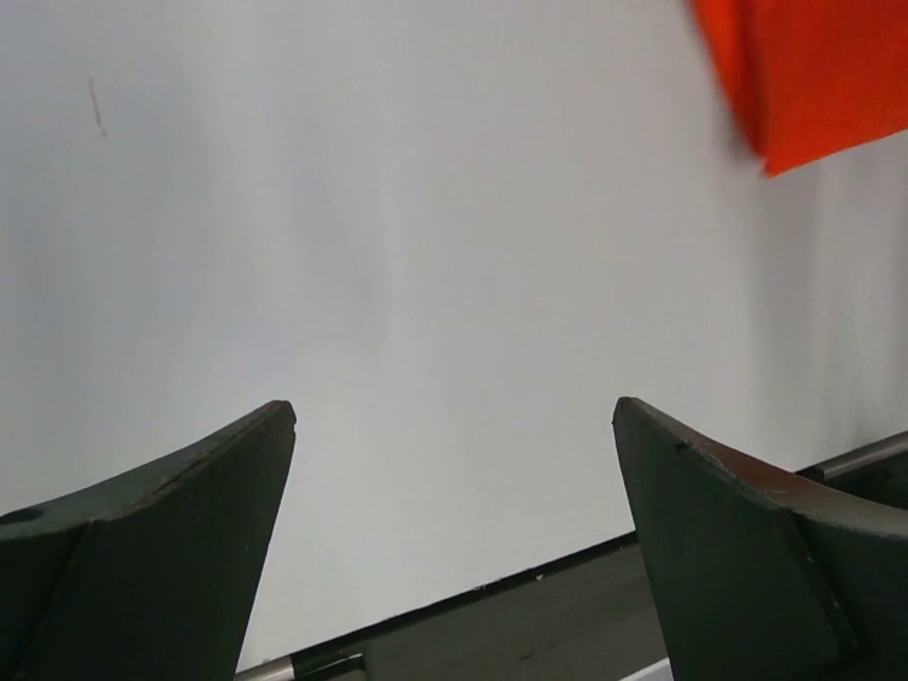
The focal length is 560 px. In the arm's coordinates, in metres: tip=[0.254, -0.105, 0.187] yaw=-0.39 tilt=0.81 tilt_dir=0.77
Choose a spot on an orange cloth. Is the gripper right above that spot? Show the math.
Orange cloth: pixel (812, 70)
Where the gripper would land: (336, 333)
Gap right in the image ≈ 0.329 m
Gap up in the image ≈ 0.167 m
Image right, in the arm's axes = (cos(yaw), sin(yaw)) = (cos(-0.39), sin(-0.39)) = (0.925, -0.380)
Image up, in the arm's axes = (-sin(yaw), cos(yaw)) = (0.380, 0.925)
Move = gap right × image right + gap up × image up = 0.329 × (0.925, -0.380) + 0.167 × (0.380, 0.925) = (0.368, 0.029) m
Target = tip + move = (0.254, -0.105) + (0.368, 0.029) = (0.622, -0.076) m
Length of the move = √(0.368² + 0.029²) = 0.369 m
Lined up (within 0.02 m)? 0.369 ≥ 0.02, so no
